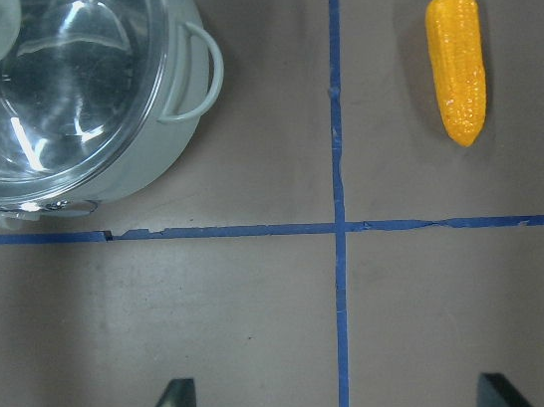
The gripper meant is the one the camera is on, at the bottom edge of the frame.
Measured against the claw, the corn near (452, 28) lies right.
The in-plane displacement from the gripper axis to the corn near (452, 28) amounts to 12.1 centimetres to the right and 20.2 centimetres up.
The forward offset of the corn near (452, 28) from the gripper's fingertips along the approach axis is 25.9 centimetres.
